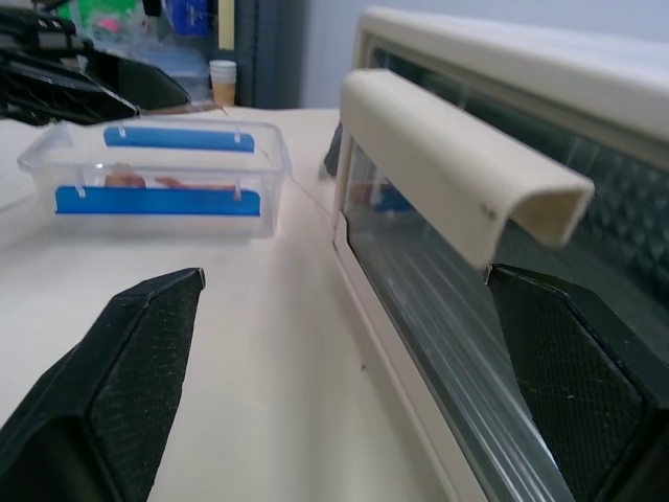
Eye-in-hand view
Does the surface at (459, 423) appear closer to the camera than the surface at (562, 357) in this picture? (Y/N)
N
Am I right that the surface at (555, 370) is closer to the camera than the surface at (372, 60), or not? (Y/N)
Y
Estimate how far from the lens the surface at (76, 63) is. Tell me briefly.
The surface at (76, 63) appears at a camera distance of 247 mm.
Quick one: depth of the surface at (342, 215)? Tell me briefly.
The depth of the surface at (342, 215) is 305 mm.
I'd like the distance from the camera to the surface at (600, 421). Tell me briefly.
The depth of the surface at (600, 421) is 62 mm.
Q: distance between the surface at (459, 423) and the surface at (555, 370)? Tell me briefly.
A string stretched from the surface at (459, 423) to the surface at (555, 370) would measure 129 mm.
